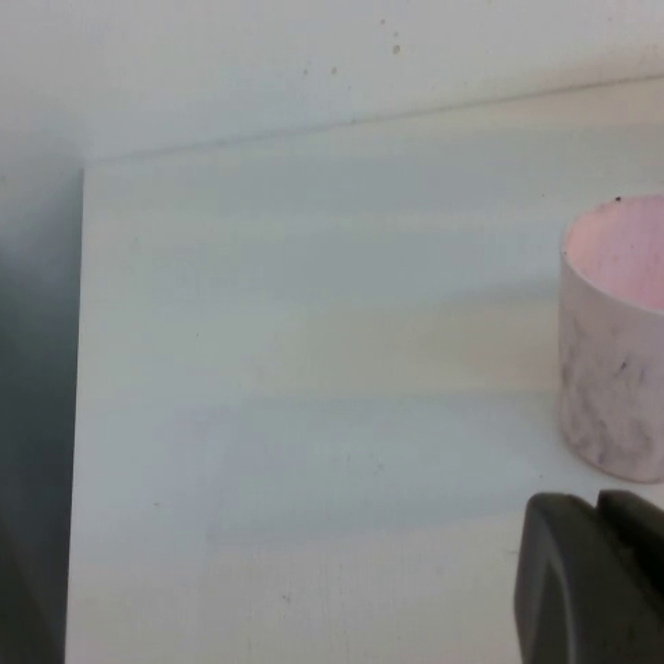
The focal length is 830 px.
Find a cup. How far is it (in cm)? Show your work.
Location: (632, 255)
Endpoints: (632, 198), (632, 479)
Apparent size = 479 - 198 = 281 px
True size ≈ 10.0 cm
Distance = focal length · true size / apparent size = 830 · 10.0 / 281 = 29.5 cm
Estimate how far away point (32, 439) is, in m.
0.633
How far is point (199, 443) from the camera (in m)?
0.334
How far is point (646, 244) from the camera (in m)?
0.304
